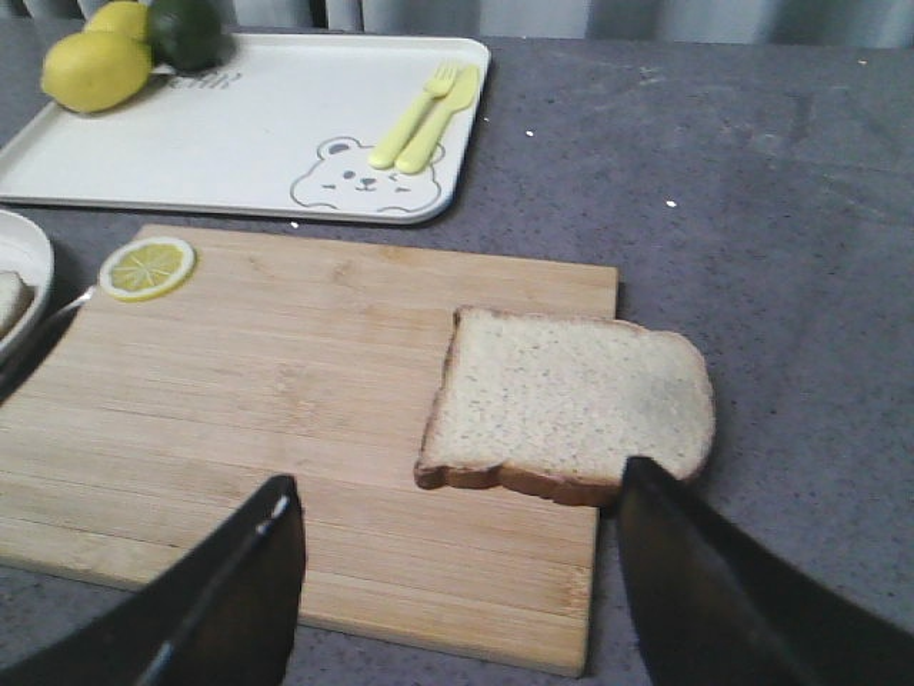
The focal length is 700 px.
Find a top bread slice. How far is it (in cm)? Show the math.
Location: (547, 399)
Edge pixels: (437, 394), (714, 425)
Size in the image = sqrt((714 - 437)^2 + (425 - 394)^2) = 279 px
Physical size: about 13.6 cm
Distance from the camera = focal length * physical size / size in the image = 700 * 13.6 / 279 = 34.1 cm
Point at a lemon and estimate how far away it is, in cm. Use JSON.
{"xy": [147, 267], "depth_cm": 45.5}
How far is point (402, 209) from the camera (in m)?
0.51
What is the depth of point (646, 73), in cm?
62.5
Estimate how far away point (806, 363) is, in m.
0.40
